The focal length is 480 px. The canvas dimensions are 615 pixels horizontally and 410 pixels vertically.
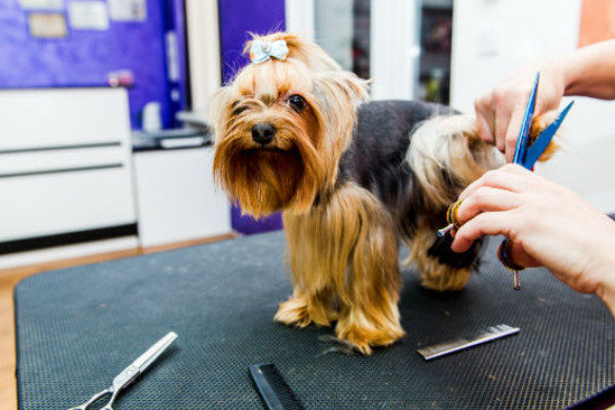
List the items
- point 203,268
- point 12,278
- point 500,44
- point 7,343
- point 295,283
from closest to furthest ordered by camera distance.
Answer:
point 295,283
point 203,268
point 500,44
point 7,343
point 12,278

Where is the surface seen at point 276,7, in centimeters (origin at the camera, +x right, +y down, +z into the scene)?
(-19, -121, 296)

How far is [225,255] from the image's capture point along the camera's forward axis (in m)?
1.50

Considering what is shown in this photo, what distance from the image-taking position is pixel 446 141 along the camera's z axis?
105cm

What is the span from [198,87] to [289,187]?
139 inches

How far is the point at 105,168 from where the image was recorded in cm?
341

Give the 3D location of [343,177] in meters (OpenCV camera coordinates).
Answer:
(0.07, -0.06, 1.00)

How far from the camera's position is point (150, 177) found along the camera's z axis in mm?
3526

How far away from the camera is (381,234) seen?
103cm

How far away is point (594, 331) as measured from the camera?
967mm

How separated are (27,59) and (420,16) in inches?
144

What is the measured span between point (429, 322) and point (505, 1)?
52.4 inches

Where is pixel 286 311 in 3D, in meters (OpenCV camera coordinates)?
(-0.05, 0.24, 1.09)

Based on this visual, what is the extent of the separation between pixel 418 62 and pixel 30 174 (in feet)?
8.37

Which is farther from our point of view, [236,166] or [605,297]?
[236,166]

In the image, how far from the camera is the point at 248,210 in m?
1.03

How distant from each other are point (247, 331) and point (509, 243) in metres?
0.60

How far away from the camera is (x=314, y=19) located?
298 centimetres

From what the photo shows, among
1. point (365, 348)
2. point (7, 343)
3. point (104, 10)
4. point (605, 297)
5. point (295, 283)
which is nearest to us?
point (605, 297)

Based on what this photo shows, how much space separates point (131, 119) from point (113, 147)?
156cm

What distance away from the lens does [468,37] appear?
194cm

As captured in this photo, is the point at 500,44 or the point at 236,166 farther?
the point at 500,44

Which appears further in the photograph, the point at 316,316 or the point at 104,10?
the point at 104,10
